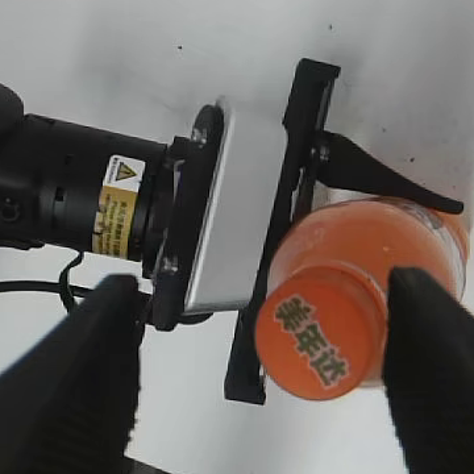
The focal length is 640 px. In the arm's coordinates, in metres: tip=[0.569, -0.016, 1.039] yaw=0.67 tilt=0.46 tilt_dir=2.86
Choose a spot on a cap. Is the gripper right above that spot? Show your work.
Cap: at (320, 336)
Where the gripper would land: (300, 282)
Error right in the picture ≈ 0.005 m
Error up in the picture ≈ -0.012 m
Picture right, in the arm's axes = (cos(yaw), sin(yaw)) = (cos(0.67), sin(0.67)) = (0.784, 0.621)
Picture up, in the arm's axes = (-sin(yaw), cos(yaw)) = (-0.621, 0.784)
Move = error right · picture right + error up · picture up = 0.005 · (0.784, 0.621) + (-0.012) · (-0.621, 0.784) = (0.011, -0.006) m
New position = tip + move = (0.569, -0.016) + (0.011, -0.006) = (0.580, -0.022) m
Distance to move = √(0.011² + (-0.006)²) = 0.013 m
Lined up (within 0.02 m)? 0.013 < 0.02, so yes
